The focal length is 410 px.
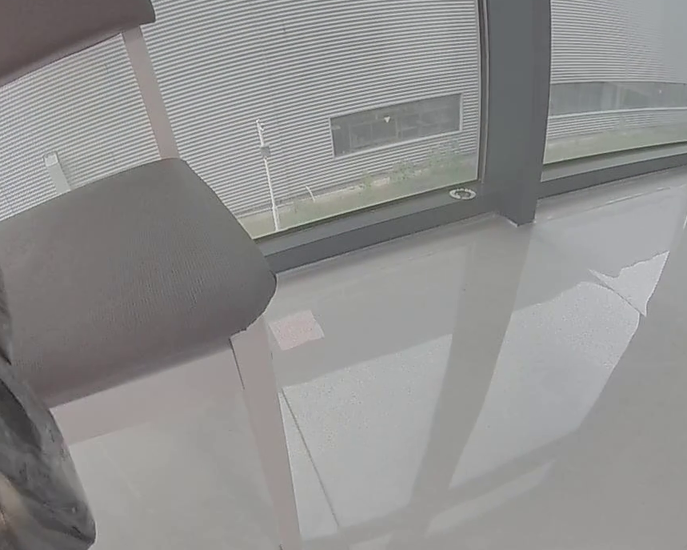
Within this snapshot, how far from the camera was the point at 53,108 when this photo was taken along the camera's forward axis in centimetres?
69.1

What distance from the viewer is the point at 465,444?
0.639 meters

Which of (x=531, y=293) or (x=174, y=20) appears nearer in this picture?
(x=174, y=20)

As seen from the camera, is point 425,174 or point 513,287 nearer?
point 513,287

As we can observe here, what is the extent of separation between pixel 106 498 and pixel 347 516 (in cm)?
38.7

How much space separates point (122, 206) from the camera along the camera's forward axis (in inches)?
14.14

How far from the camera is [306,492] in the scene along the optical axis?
56.4 cm

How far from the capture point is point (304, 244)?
1.032 meters

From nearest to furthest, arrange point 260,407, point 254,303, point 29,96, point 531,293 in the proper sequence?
point 254,303, point 260,407, point 29,96, point 531,293

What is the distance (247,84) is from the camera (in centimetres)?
87.3

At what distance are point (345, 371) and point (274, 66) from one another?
65.1 centimetres

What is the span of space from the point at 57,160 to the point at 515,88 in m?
1.076

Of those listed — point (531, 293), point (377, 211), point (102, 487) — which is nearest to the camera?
point (102, 487)

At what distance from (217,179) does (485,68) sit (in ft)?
2.450

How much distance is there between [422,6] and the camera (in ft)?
3.153

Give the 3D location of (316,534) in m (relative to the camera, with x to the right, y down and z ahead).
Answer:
(-0.017, 0.351, 0.511)

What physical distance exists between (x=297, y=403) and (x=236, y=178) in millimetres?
545

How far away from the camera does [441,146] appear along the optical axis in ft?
3.828

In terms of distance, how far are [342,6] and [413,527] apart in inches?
39.00

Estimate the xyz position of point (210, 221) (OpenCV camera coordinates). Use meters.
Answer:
(-0.098, -0.043, 0.307)

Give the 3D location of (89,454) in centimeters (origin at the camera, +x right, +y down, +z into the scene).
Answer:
(-43.6, 31.5, 59.0)

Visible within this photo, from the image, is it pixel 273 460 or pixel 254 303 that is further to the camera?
pixel 273 460

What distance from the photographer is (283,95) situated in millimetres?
920
